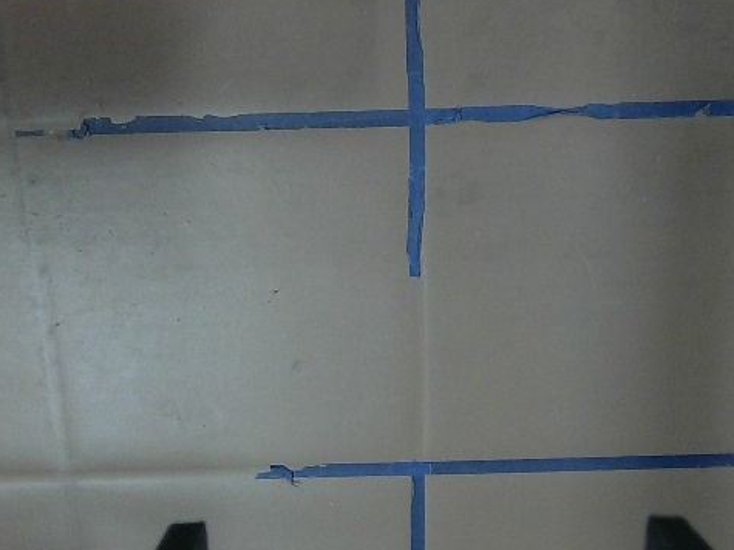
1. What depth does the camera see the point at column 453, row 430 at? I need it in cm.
50
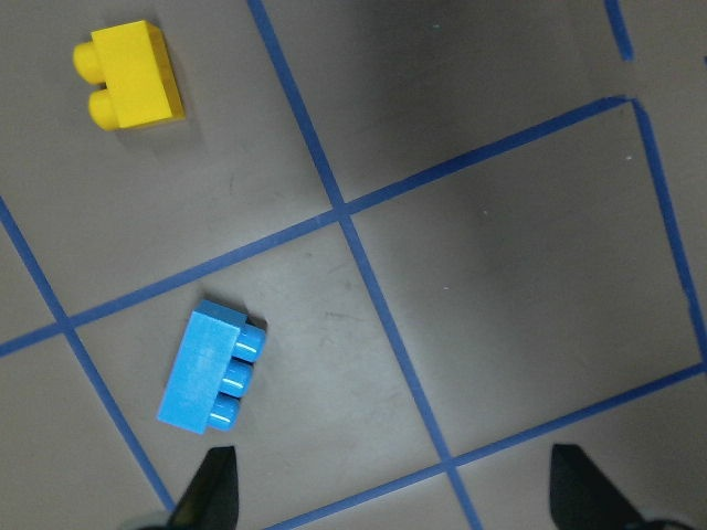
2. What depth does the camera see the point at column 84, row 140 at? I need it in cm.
38
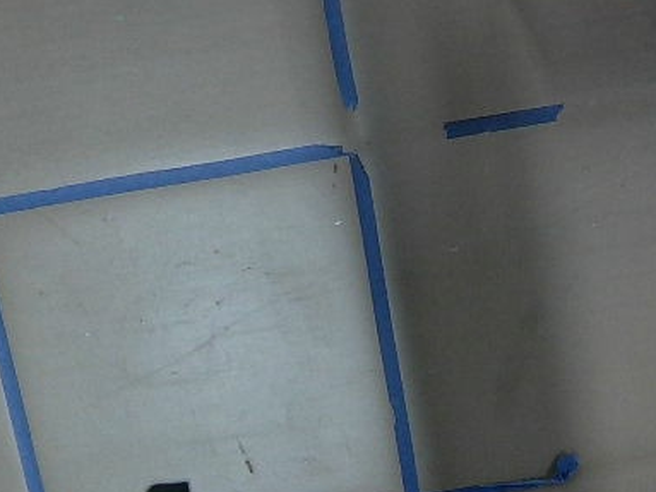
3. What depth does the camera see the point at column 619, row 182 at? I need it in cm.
49
